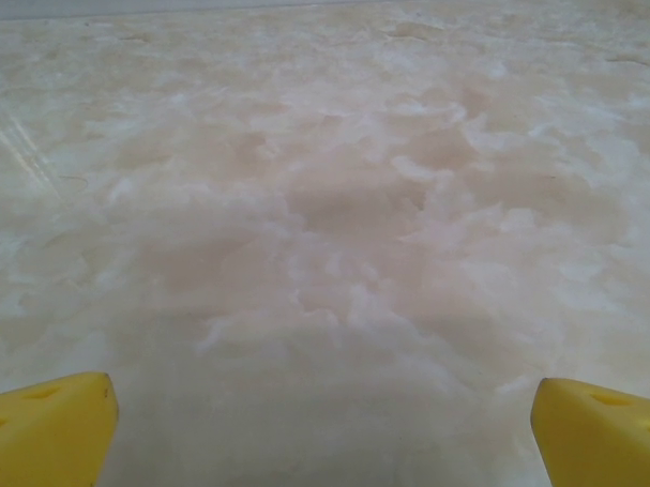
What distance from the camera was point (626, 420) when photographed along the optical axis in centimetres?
7.1

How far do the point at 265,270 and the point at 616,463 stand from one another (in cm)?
14.5

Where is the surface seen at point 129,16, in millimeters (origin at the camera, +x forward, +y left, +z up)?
(354, 167, 194)

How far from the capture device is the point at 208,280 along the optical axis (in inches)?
7.39

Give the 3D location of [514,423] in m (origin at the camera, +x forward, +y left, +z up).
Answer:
(0.149, -0.067, -0.064)

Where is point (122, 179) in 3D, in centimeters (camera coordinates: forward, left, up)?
(22.9, 11.1, 3.5)

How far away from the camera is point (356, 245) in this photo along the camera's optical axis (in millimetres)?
199

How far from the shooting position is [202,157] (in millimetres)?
239

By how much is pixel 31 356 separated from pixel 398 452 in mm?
147

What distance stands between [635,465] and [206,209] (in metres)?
0.192

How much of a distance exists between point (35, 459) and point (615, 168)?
27.4cm

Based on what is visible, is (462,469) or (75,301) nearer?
(462,469)

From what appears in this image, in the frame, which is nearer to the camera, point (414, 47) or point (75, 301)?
point (75, 301)

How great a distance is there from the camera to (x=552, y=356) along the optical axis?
0.164 metres

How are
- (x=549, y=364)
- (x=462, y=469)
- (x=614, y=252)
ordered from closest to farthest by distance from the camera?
1. (x=462, y=469)
2. (x=549, y=364)
3. (x=614, y=252)

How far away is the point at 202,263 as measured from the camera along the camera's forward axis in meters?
0.193

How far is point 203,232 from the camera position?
0.205m

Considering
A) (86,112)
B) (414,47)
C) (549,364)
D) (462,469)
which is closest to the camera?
(462,469)

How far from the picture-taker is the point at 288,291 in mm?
184

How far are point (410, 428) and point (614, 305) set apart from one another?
0.105 metres

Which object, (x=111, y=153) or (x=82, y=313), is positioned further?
(x=111, y=153)

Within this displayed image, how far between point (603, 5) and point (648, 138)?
0.183 metres

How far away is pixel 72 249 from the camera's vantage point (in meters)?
0.199
